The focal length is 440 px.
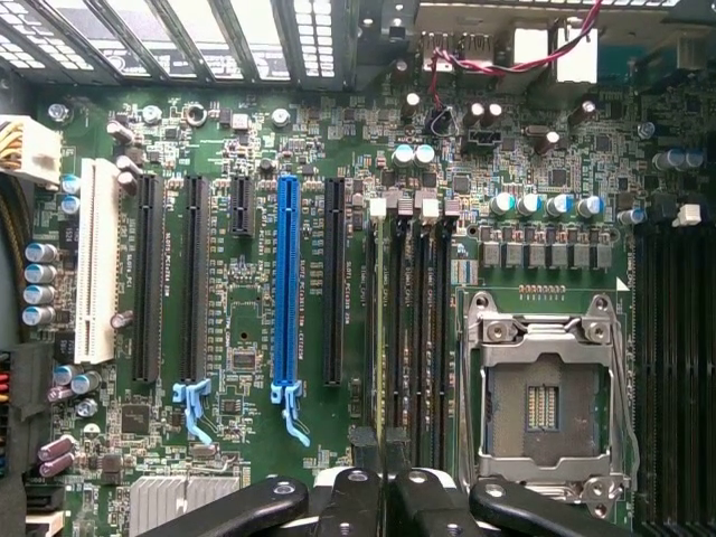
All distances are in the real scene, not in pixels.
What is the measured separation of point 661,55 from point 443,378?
17.4 cm

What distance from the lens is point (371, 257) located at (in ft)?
0.655

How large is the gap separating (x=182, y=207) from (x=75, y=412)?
0.338ft

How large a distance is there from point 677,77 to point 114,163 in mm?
254

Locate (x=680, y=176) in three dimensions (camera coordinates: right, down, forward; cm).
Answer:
(15.4, -4.7, 20.8)

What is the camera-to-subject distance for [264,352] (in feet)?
0.652

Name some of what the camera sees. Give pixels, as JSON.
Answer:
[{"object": "ram", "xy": [380, 337]}]

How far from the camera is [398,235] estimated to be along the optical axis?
197mm

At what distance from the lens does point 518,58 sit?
0.177 m

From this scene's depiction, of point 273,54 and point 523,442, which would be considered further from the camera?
point 523,442

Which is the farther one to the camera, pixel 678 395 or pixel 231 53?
pixel 678 395

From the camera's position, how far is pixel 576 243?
20.4 centimetres

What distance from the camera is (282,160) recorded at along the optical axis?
0.202 m

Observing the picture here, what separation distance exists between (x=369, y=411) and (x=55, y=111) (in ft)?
0.646

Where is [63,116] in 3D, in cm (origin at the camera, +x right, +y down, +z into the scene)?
(-13.3, -7.1, 19.8)

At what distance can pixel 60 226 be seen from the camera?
0.644 ft

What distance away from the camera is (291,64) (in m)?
0.180
